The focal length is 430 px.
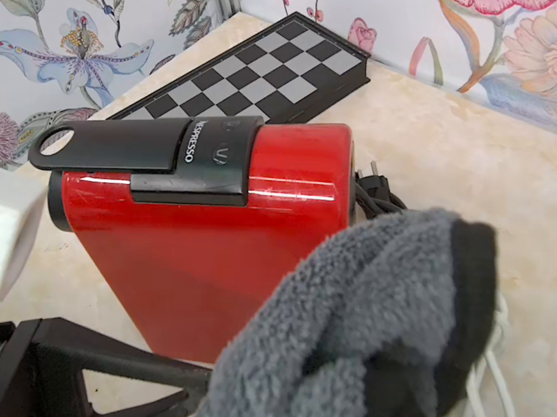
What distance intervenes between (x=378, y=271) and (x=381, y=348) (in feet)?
0.046

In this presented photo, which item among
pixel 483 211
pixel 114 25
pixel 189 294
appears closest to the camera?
pixel 189 294

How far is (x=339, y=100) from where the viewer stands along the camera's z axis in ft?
1.841

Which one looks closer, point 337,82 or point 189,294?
point 189,294

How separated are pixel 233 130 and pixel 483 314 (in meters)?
0.191

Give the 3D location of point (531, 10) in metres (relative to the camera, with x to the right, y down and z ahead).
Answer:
(0.258, -0.189, 0.451)

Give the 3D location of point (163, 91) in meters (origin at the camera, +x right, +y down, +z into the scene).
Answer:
(-0.157, -0.148, 0.579)

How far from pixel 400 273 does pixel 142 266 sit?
0.773 ft

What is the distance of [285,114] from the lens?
0.516m

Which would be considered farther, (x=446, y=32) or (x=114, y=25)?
(x=114, y=25)

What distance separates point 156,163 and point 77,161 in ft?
0.176

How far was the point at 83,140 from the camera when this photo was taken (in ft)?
0.881

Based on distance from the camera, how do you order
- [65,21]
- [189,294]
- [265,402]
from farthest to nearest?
[65,21], [189,294], [265,402]

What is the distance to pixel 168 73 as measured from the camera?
67.0 cm

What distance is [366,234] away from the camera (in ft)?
0.316

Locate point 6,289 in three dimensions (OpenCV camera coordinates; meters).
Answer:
(-0.084, 0.023, 0.130)

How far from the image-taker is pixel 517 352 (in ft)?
1.156

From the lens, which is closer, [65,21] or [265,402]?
[265,402]

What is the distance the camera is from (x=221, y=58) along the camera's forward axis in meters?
0.606

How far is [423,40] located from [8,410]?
1.851 feet

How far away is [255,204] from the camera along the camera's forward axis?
0.241 metres

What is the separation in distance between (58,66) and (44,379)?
560mm

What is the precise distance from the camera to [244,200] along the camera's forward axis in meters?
0.239
